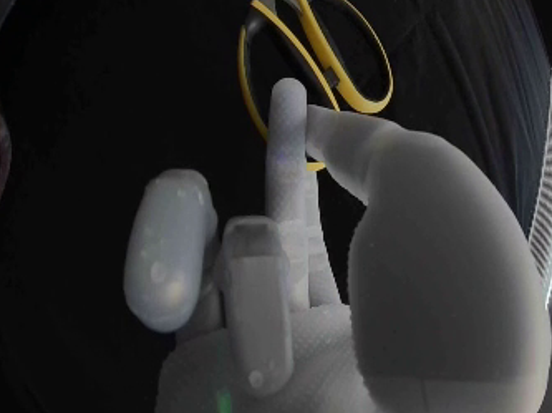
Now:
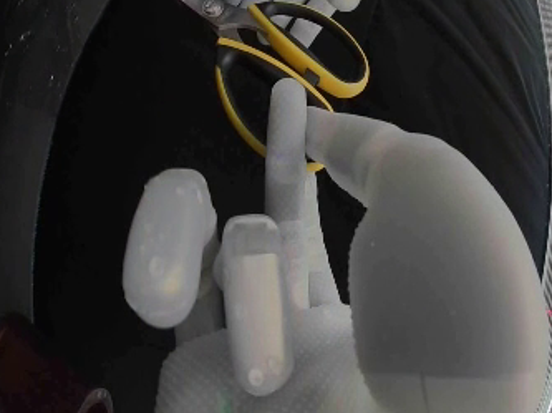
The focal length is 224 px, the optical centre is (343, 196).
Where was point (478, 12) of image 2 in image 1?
[495, 91]
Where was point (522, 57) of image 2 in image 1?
[522, 154]
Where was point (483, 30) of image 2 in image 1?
[495, 109]
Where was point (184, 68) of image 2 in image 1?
out of view
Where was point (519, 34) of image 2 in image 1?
[525, 132]
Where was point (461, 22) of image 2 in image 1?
[479, 90]
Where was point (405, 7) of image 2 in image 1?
[435, 47]
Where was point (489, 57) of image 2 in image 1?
[494, 135]
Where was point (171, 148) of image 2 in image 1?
[182, 32]
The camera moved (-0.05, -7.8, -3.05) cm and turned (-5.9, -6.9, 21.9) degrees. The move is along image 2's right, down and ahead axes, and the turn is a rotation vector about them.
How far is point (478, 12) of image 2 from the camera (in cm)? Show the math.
In image 1: (495, 91)
Lens distortion: too large to triangulate
Depth ≈ 75.2 cm
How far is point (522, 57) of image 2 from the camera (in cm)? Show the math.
In image 1: (522, 154)
Lens distortion: too large to triangulate
Depth ≈ 92.8 cm
